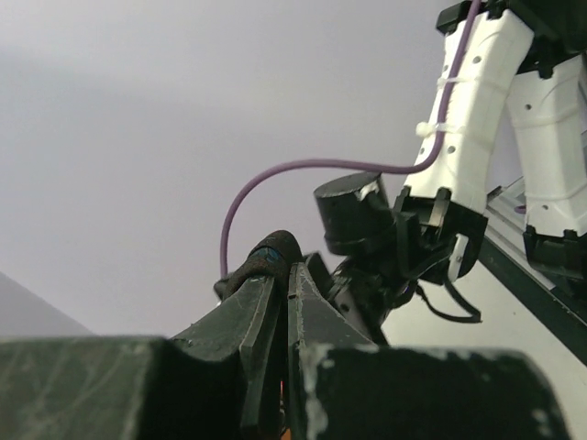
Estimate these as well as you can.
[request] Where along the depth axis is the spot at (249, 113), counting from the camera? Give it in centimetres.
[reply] Close to 69.4cm.
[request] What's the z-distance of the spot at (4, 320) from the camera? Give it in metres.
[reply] I'd estimate 0.696m.
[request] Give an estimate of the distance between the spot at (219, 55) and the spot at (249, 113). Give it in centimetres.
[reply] That's roughly 10.3cm.
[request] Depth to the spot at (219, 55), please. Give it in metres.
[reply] 0.655m from the camera.
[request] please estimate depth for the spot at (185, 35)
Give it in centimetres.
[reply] The spot at (185, 35) sits about 63.8cm away.
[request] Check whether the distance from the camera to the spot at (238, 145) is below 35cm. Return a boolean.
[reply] false
